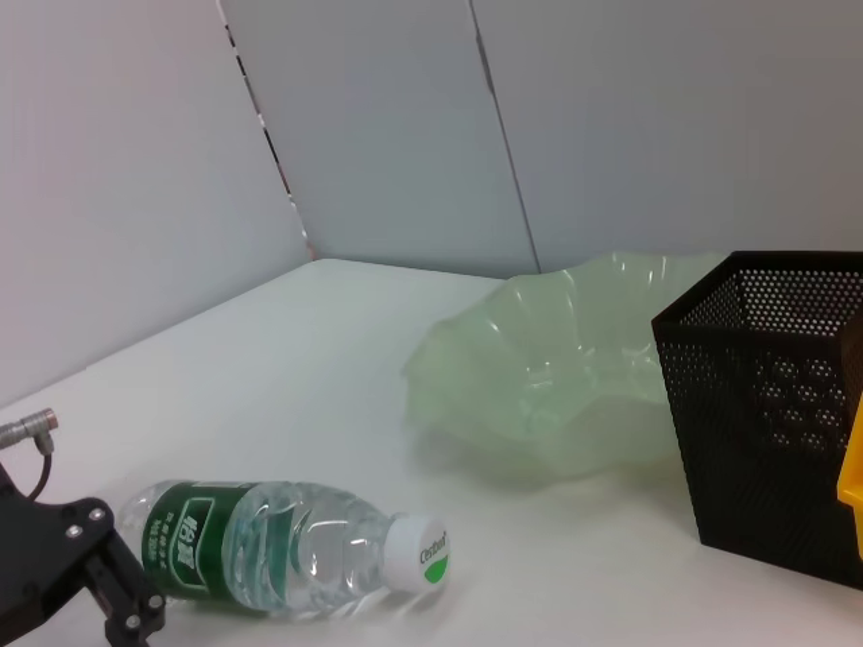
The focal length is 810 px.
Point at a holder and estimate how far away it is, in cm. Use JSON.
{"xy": [770, 417], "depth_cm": 30.3}
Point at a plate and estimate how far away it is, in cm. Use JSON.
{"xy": [568, 391], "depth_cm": 52.0}
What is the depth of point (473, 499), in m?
0.441
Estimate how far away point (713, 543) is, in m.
0.353
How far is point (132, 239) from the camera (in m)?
0.897
